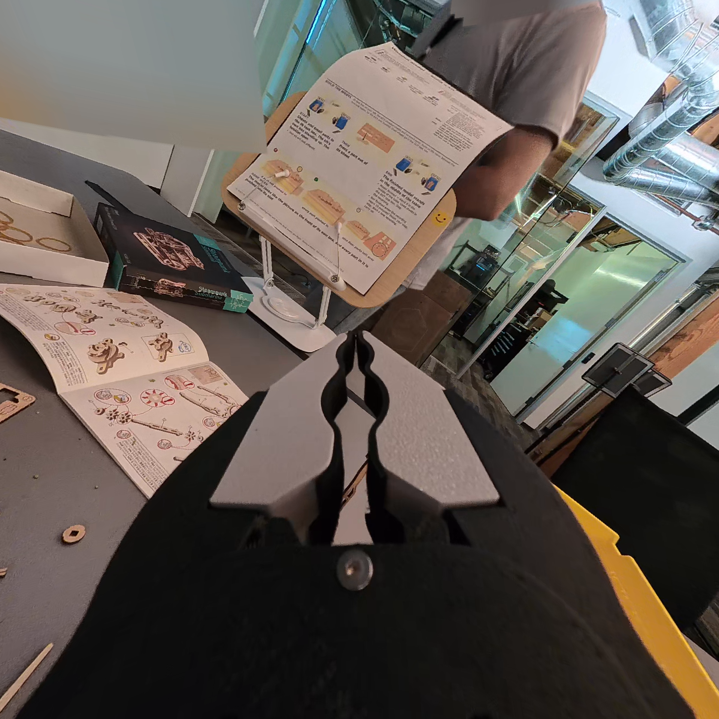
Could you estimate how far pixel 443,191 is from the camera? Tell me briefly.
Maybe 0.449 metres.
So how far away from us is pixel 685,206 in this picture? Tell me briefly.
2.946 metres from the camera.
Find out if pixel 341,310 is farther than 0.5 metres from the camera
yes
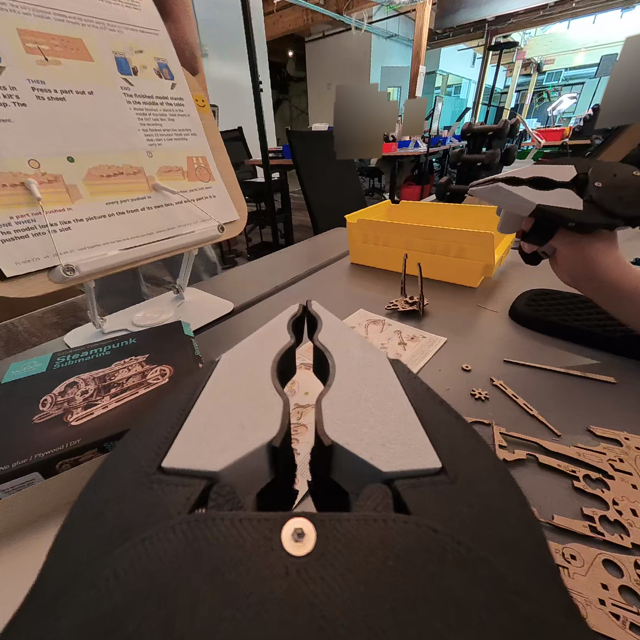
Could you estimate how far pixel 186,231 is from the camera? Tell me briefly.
Maybe 0.394 metres.
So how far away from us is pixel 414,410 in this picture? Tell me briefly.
0.078 metres from the camera.
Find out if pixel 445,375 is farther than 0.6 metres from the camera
no
